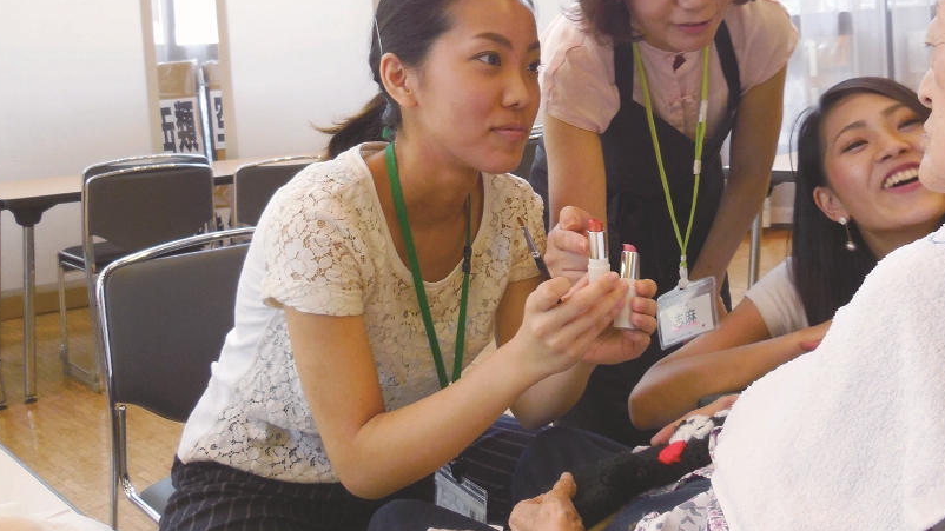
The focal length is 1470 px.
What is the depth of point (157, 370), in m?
1.742
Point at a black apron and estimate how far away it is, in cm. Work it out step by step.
Position in the image: (647, 223)
Edge pixels: (607, 436), (724, 24)
Size in pixels = √((724 − 607)² + (436 − 24)²) = 428 px
Real size ≈ 59.7 cm
Distance from the camera = focal length × real size / size in pixels = 1470 × 59.7 / 428 = 205.0 cm
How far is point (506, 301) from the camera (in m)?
1.720
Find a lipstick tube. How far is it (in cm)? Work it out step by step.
Position in the image: (630, 276)
Edge pixels: (623, 327), (630, 244)
Size in pixels = √((630 − 623)² + (327 − 244)²) = 83 px
Real size ≈ 8.1 cm
Distance from the camera = focal length × real size / size in pixels = 1470 × 8.1 / 83 = 143.5 cm
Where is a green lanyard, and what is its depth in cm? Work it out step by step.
Position in the image: (418, 271)
Edge pixels: (391, 145), (458, 377)
Size in pixels = √((458 − 391)² + (377 − 145)²) = 241 px
Real size ≈ 26.2 cm
Distance from the camera = focal length × real size / size in pixels = 1470 × 26.2 / 241 = 159.8 cm
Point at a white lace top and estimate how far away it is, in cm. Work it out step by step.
Position in the image: (342, 278)
Edge pixels: (179, 455), (513, 177)
Size in pixels = √((513 − 179)² + (455 − 177)²) = 435 px
Real size ≈ 46.4 cm
Distance from the camera = focal length × real size / size in pixels = 1470 × 46.4 / 435 = 156.8 cm
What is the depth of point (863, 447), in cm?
108.3
